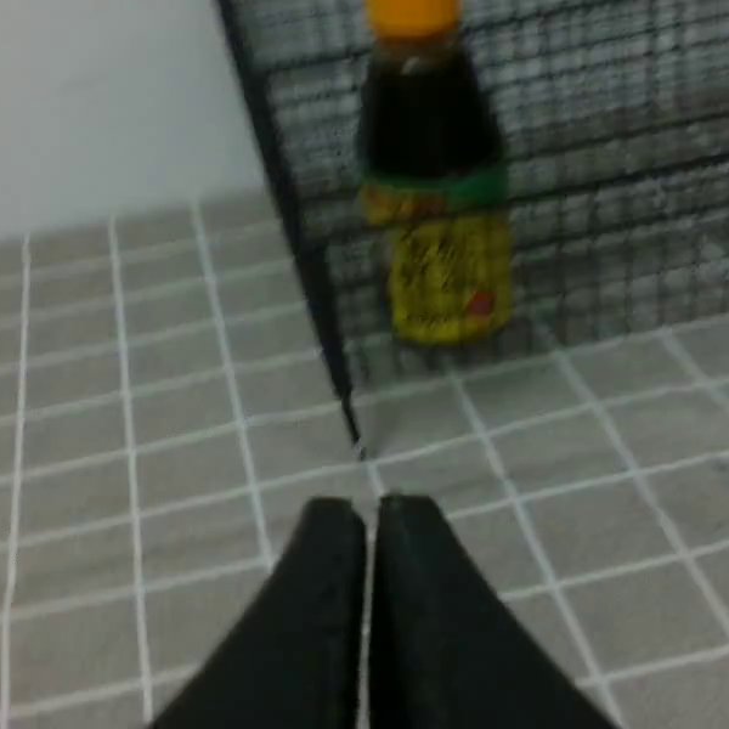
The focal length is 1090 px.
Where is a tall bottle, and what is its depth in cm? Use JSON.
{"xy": [430, 137], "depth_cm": 38.9}
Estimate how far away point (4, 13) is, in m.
0.555
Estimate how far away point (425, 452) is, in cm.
44.1
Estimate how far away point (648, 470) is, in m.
0.417
